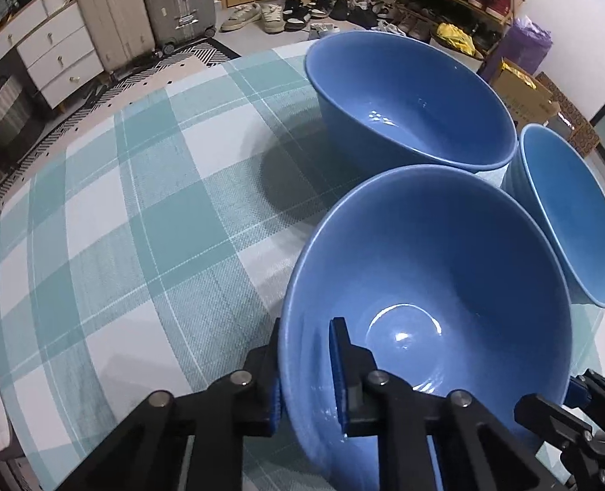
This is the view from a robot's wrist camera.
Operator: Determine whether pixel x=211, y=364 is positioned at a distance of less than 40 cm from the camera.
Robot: Yes
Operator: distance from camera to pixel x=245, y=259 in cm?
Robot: Approximately 19.1 cm
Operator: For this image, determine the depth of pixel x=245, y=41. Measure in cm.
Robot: Approximately 107.8 cm
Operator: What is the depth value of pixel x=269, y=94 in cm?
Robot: Approximately 26.0 cm
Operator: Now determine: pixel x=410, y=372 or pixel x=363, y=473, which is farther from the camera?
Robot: Pixel x=410, y=372
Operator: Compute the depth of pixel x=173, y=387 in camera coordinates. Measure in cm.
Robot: Approximately 15.3 cm
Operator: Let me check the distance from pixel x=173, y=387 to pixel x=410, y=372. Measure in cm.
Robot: Approximately 16.0 cm
